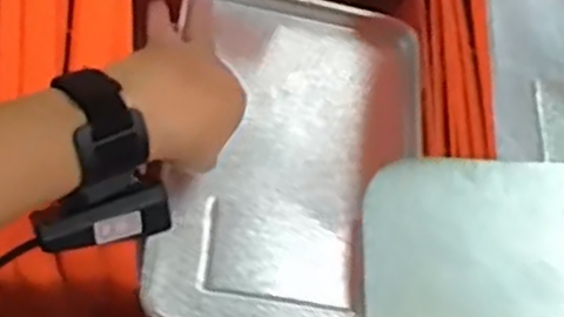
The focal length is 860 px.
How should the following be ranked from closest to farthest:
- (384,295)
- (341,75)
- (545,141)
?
1. (384,295)
2. (545,141)
3. (341,75)

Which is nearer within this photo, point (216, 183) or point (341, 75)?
point (216, 183)

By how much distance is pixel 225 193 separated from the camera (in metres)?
0.572

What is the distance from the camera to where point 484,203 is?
0.418 m

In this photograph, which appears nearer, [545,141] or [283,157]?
[545,141]

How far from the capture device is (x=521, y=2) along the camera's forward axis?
56.3 centimetres

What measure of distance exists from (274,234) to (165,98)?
0.167 meters

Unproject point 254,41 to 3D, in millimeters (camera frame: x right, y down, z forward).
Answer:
(-20, -84, 624)

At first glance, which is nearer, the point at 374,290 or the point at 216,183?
the point at 374,290

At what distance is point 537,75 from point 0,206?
12.98 inches

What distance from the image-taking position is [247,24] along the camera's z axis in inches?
24.54

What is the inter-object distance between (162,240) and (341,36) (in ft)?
0.693

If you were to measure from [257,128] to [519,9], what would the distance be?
0.627 ft

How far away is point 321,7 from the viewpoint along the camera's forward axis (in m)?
0.636

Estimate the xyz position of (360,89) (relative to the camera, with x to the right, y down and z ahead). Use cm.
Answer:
(5.8, -5.1, 64.3)

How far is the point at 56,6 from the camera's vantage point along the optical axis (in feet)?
1.816

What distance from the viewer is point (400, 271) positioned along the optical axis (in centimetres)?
39.7

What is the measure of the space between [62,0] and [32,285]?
0.185m

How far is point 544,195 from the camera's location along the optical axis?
426 millimetres

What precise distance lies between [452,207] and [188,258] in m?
0.197

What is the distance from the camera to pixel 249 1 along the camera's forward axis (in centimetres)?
62.5

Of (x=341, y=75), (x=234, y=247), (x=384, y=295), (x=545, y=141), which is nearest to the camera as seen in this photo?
(x=384, y=295)

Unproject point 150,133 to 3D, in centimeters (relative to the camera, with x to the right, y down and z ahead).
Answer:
(-6.5, -1.2, 42.7)
